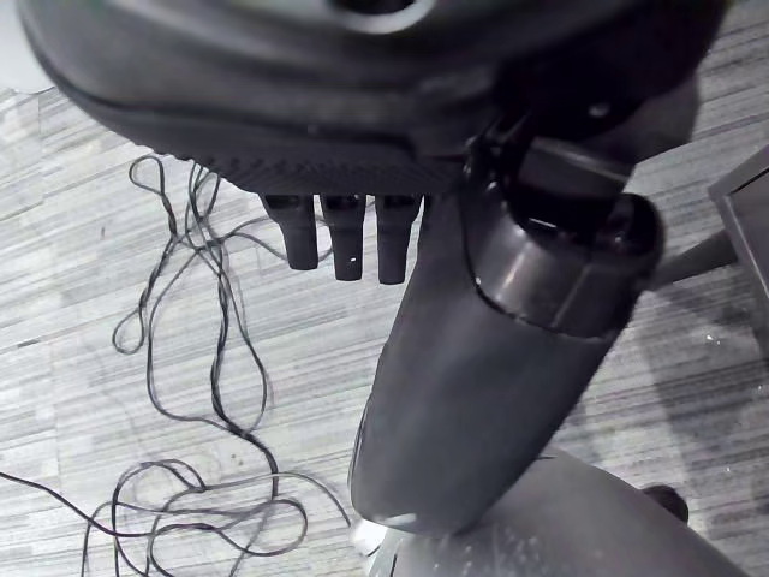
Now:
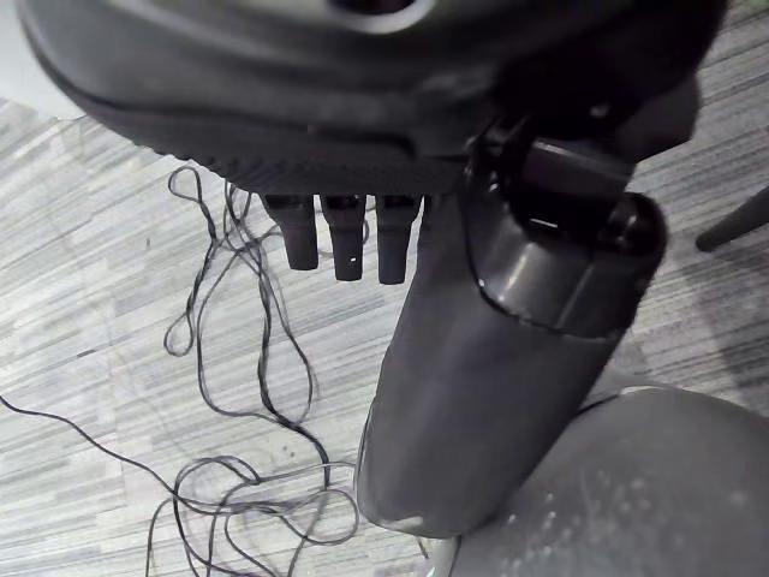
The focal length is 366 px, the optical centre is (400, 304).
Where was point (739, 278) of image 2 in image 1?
[678, 317]
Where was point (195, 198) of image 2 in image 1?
[157, 190]
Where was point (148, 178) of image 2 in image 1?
[108, 164]
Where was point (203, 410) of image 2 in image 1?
[150, 412]
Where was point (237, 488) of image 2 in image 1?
[180, 495]
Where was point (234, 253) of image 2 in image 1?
[195, 250]
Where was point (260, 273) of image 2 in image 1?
[220, 274]
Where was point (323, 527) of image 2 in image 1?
[268, 537]
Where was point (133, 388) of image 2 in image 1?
[76, 384]
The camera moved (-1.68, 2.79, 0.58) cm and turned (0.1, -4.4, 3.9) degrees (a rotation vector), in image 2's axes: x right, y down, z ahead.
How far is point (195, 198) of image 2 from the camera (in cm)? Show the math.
In image 1: (157, 190)
Lens distortion: small
Without the rotation = (157, 190) rotated by (-0.1, 4.4, -3.9) degrees = (189, 211)
Disparity in y = 211 - 198 = 13 px
Pixels from centre = 211 - 304 = -93 px
Depth = (focal length * move down - pixels from centre * move ahead) / disparity = (366 * 2.79 - (-93) * 0.58) / 13 = (1021.14 - (-53.94)) / 13 = 1075.08 / 13 = 82.7 cm
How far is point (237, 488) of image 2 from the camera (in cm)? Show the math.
In image 1: (180, 495)
Lens distortion: small
Without the rotation = (180, 495) rotated by (-0.1, 4.4, -3.9) degrees = (229, 501)
Disparity in y = 501 - 488 = 13 px
Pixels from centre = 501 - 304 = 197 px
Depth = (focal length * move down - pixels from centre * move ahead) / disparity = (366 * 2.79 - 197 * 0.58) / 13 = (1021.14 - 114.26) / 13 = 906.88 / 13 = 69.8 cm
